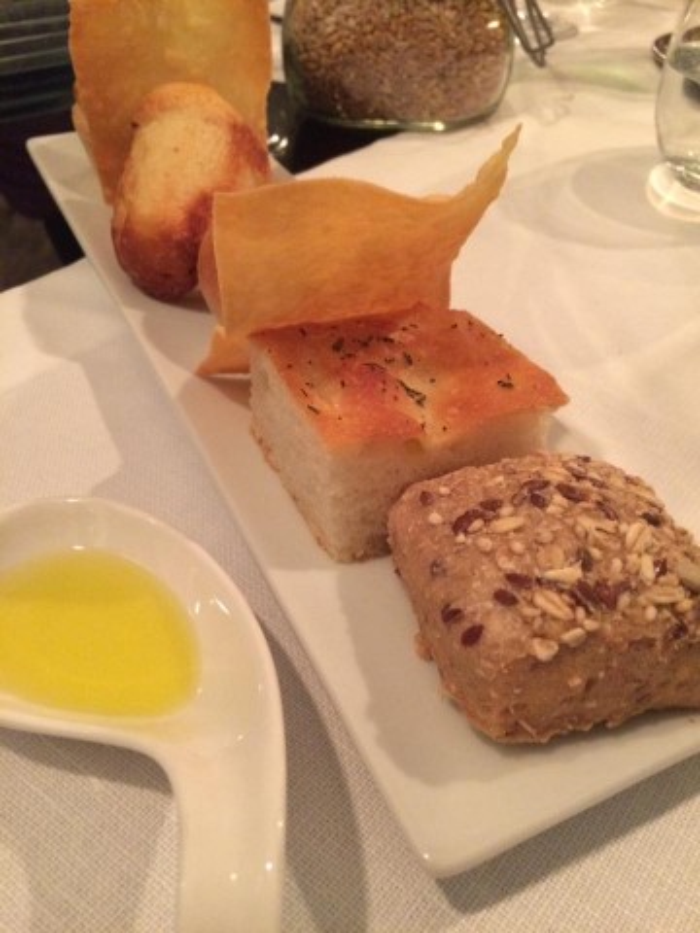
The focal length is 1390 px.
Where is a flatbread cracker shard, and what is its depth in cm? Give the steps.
Position in the image: (331, 253)
Edge pixels: (203, 292), (494, 199)
Size in pixels = sqrt((494 - 203)^2 + (292 - 199)^2) = 305 px
True size: about 8.5 cm
Distance from the camera = focal length * true size / size in pixels = 1390 * 8.5 / 305 = 38.7 cm
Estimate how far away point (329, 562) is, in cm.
37.1
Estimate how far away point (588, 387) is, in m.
0.444
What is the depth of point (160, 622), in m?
0.358
